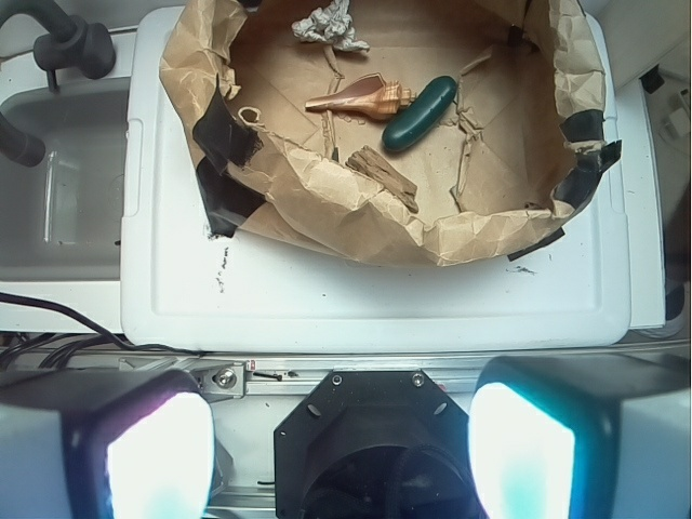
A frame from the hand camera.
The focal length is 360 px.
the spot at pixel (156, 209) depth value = 30.1 cm.
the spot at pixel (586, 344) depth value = 28.7 cm.
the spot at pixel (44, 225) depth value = 33.6 cm.
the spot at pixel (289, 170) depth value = 18.5 cm.
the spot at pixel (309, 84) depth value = 29.0 cm.
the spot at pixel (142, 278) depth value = 29.7 cm.
